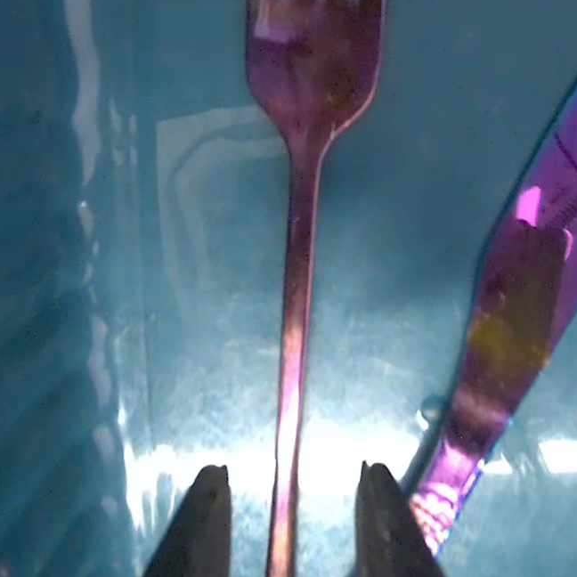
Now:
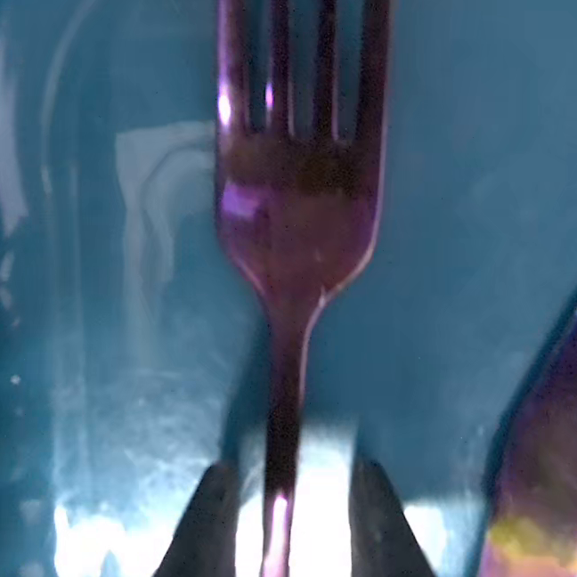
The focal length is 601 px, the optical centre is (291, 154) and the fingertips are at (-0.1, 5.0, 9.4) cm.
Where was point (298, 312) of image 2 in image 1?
[313, 146]
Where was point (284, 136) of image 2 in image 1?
out of view
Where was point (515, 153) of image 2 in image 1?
[495, 14]
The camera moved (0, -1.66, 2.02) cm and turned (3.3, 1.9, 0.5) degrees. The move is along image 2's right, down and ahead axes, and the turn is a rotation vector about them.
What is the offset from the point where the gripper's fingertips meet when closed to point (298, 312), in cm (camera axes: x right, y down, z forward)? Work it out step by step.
Match in image 1: (313, 146)
Lens distortion: small, but non-square pixels can throw off triangulation
Depth ~ 8.2 cm
Right of the camera ~ 0.1 cm
Down from the camera ~ 2.0 cm
Offset = (right, down, depth) - fingertips = (0.1, 2.0, 8.2) - (-0.1, 5.0, 9.4) = (0.2, -3.0, -1.2) cm
Is that point where the fingertips would close? no
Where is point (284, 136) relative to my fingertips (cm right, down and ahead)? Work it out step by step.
Match in image 1: out of view, so can't triangulate
Depth ~ 7.8 cm
Right of the camera = (x - centre x) * depth / focal length = (284 - 291) * 7.8 / 601 = -0.1 cm
Down from the camera = (y - centre y) * depth / focal length = (136 - 154) * 7.8 / 601 = -0.2 cm
Offset = (right, down, depth) - fingertips = (-0.1, -0.2, 7.8) - (-0.1, 5.0, 9.4) = (0.0, -5.2, -1.6) cm
Is that point where the fingertips would close? no
